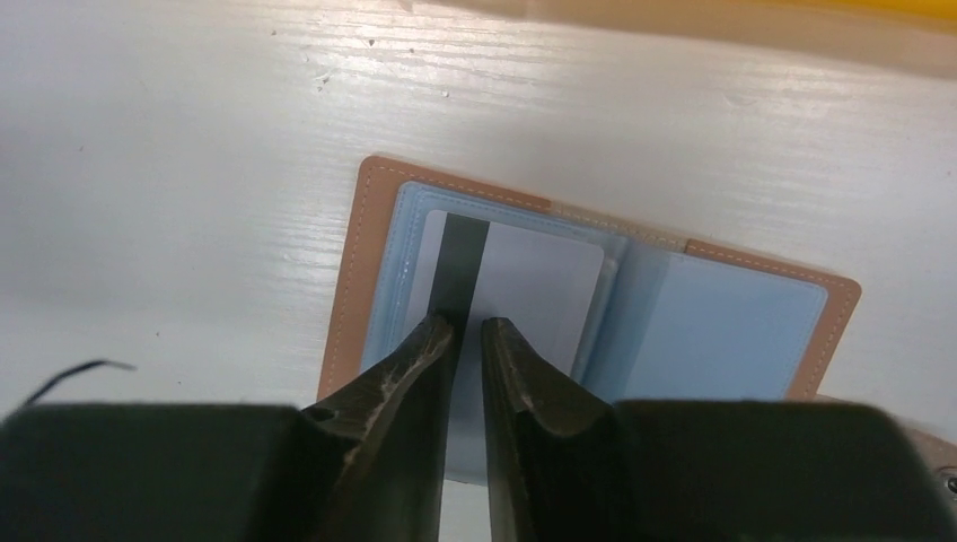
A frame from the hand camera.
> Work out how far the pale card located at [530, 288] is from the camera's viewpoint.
15.5 cm
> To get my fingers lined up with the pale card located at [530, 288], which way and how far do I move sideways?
2.0 cm right
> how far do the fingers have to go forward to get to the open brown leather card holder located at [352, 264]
1.9 cm
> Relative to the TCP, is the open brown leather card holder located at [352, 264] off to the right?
no
